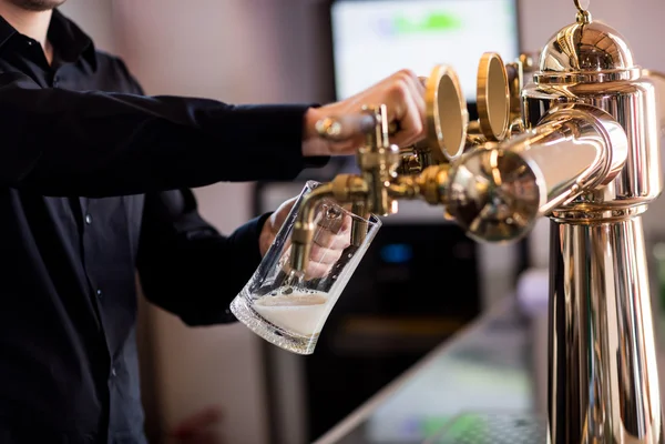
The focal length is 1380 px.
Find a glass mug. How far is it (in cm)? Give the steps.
Position in the image: (310, 292)
Opposite edges: (262, 336), (348, 212)
Size in pixels = sqrt((348 - 262)^2 + (336 - 212)^2) = 151 px
Physical size ≈ 16.3 cm
Depth = focal length * physical size / size in pixels = 1380 * 16.3 / 151 = 149.0 cm
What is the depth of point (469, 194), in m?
1.115
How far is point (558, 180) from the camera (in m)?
1.174
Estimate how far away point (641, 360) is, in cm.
142.6
